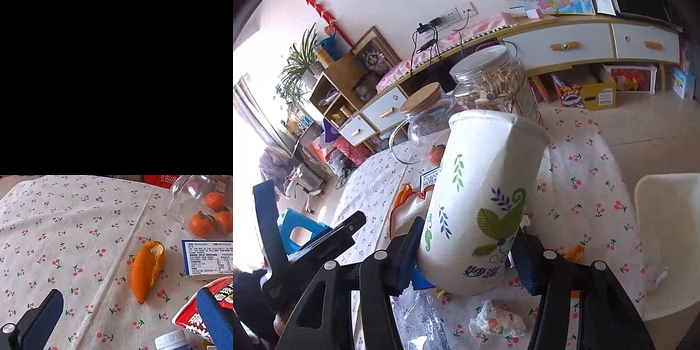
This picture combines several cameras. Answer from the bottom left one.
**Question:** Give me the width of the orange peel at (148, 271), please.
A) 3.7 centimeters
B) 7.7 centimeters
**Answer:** A

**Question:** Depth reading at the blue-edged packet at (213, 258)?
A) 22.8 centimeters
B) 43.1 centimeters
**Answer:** A

